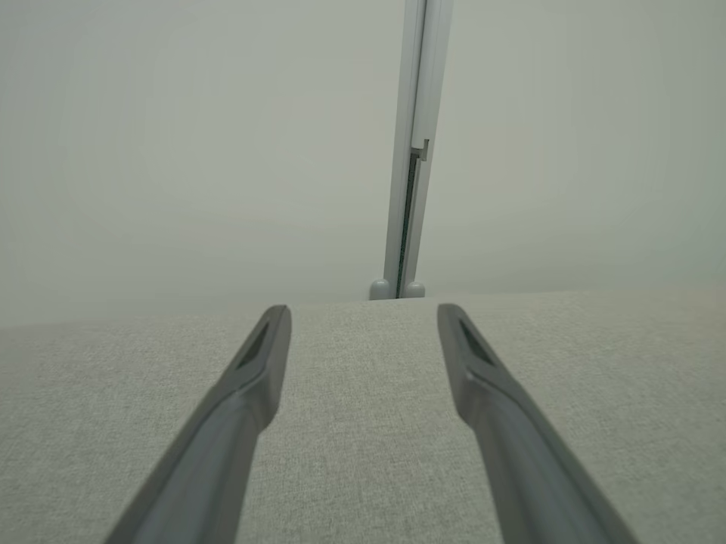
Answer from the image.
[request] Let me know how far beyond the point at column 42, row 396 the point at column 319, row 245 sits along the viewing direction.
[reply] About 431 mm.
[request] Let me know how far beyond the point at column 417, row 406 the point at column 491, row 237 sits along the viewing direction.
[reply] About 466 mm.
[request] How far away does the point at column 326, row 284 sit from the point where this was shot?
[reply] About 722 mm.
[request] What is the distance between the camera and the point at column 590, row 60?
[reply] About 601 mm.
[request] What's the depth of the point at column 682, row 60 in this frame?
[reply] About 620 mm.
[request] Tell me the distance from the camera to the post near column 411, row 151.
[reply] About 644 mm.
